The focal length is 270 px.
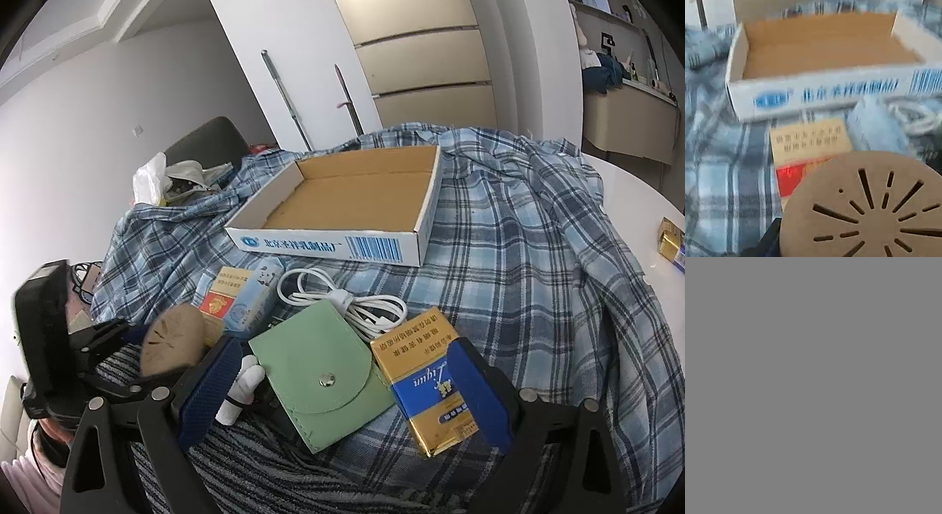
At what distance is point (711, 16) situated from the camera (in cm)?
147.7

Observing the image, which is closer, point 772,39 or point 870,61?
point 870,61

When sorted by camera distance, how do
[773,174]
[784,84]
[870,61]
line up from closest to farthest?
[773,174] → [784,84] → [870,61]

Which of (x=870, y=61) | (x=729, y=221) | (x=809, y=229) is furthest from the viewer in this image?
(x=870, y=61)

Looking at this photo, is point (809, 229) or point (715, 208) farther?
point (715, 208)

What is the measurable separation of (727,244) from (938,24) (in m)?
0.457

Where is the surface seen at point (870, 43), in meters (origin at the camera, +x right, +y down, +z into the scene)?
(0.079, -0.125, 0.368)

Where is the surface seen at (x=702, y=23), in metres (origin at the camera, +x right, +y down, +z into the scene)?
(-0.590, -0.535, 1.204)

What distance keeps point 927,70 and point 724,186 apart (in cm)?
21.6

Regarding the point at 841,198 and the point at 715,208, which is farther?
the point at 715,208

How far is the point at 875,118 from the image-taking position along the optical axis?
181mm

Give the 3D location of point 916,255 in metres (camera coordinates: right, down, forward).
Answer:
(0.035, 0.045, 0.080)

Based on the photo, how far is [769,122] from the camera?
0.812ft

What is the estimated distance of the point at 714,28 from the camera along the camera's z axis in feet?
1.537

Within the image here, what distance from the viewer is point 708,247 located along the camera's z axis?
15.7cm

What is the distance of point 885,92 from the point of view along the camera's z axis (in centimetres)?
25.5

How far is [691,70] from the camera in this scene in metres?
0.330

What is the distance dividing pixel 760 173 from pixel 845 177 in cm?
10.0

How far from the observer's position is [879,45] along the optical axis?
0.365 m

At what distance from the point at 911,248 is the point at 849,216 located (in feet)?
0.089

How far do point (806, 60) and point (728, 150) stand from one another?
0.168 m

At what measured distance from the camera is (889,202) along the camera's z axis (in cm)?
10.0

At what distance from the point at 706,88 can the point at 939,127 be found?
0.838ft
